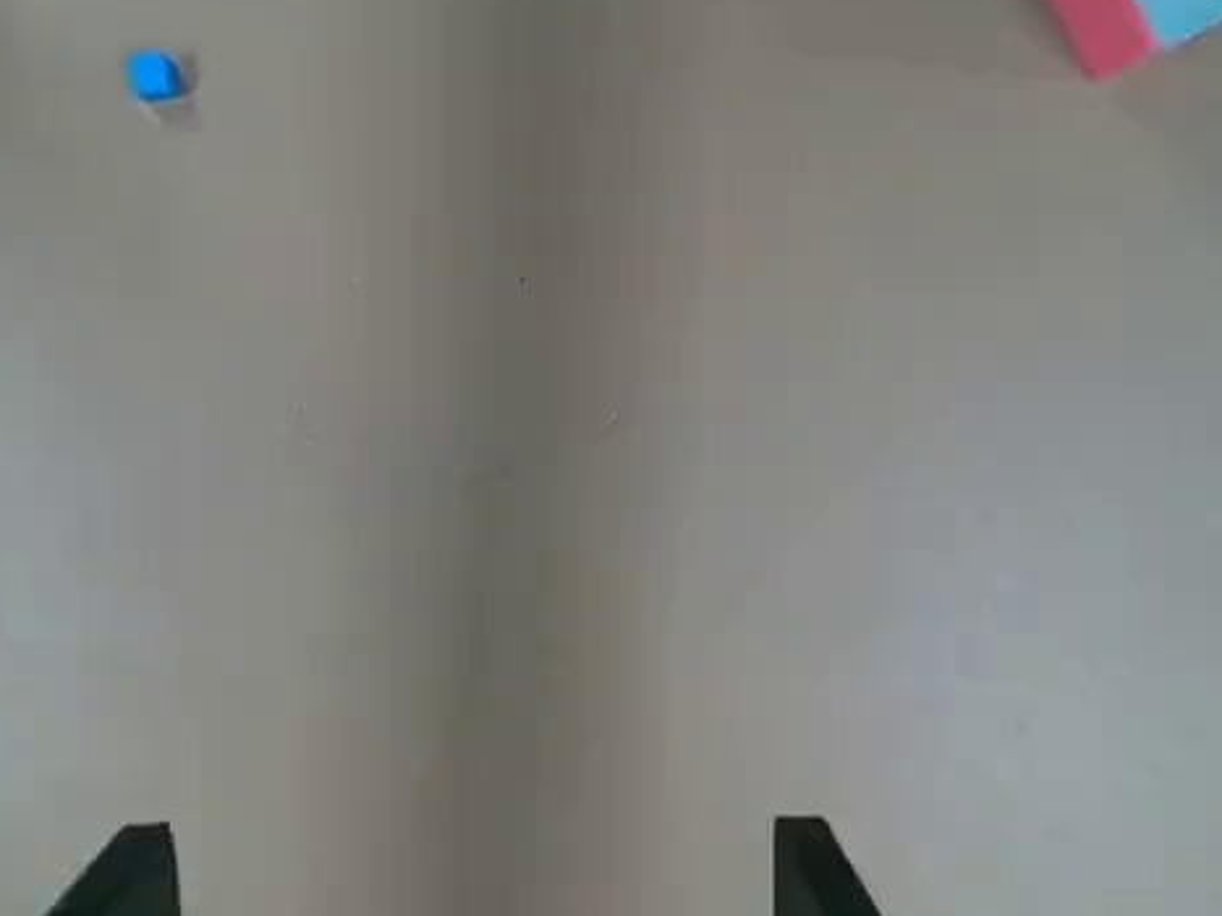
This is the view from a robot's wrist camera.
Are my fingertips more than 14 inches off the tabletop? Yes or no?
Yes
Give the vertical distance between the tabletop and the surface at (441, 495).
Its height is 0.0 inches.
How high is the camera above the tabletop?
The camera is at 24.0 inches.
